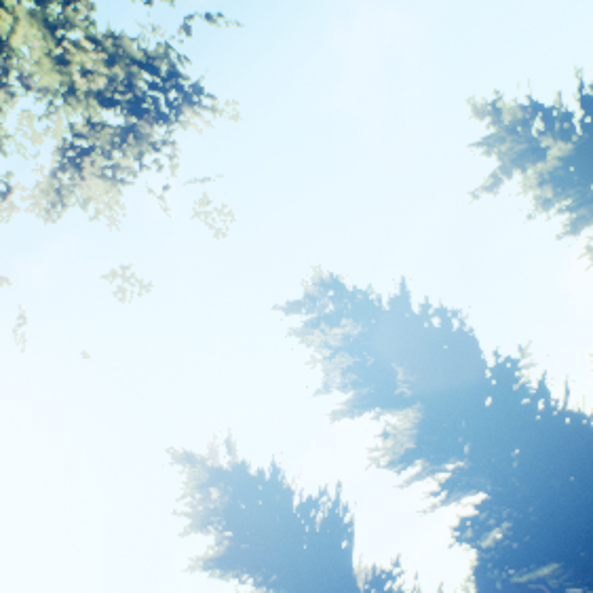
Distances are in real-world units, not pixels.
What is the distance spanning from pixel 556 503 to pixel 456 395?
3197mm

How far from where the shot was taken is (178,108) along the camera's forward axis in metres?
9.40

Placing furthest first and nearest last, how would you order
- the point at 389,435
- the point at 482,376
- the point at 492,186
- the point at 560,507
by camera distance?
the point at 492,186 → the point at 482,376 → the point at 389,435 → the point at 560,507

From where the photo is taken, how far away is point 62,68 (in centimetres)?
801

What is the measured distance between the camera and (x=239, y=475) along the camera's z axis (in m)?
14.8

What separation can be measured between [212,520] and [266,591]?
267 centimetres

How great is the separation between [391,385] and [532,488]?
338 cm

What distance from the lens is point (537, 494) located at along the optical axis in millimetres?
11941

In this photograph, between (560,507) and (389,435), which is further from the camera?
(389,435)

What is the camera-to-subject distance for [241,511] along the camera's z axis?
14.6 meters

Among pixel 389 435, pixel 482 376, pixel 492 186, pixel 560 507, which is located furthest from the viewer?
pixel 492 186

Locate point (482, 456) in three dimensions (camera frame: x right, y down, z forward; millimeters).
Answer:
(3506, 3083, 12410)

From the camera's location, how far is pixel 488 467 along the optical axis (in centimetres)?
1259

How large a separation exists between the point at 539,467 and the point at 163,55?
932cm

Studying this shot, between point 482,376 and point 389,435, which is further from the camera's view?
point 482,376

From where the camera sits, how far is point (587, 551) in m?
11.5

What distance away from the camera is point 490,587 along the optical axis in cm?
3736

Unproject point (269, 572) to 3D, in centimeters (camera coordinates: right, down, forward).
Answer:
(-61, 630, 1461)

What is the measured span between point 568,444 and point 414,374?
3.07 meters

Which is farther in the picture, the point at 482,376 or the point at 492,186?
the point at 492,186

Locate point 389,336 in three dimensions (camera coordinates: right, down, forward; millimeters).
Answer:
(1961, 930, 14133)

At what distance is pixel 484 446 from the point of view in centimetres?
1247

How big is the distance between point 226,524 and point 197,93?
363 inches
